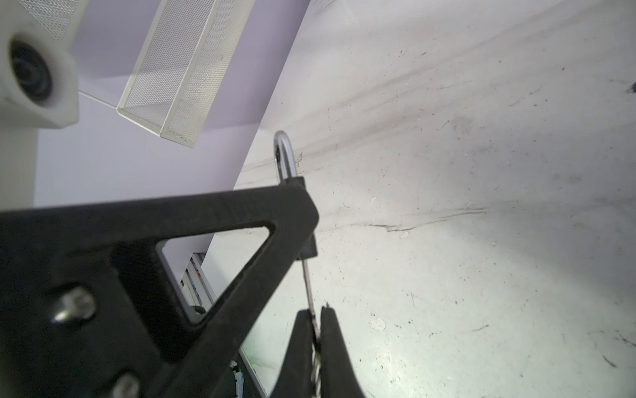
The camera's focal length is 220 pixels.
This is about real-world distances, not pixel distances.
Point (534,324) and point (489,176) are 4.5 inches apart.
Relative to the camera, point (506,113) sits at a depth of 8.4 inches.
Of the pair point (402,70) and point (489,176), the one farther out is point (402,70).
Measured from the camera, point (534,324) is 6.6 inches away.
